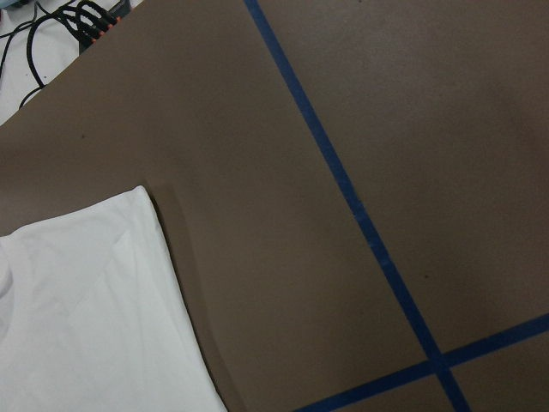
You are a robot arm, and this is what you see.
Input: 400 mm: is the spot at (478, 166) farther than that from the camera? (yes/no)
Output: No
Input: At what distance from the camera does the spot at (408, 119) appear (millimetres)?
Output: Approx. 295 mm
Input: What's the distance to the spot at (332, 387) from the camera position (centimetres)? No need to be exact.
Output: Approx. 31 cm
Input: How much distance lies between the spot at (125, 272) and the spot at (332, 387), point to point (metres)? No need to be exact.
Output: Approx. 0.22 m
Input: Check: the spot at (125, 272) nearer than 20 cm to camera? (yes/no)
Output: No
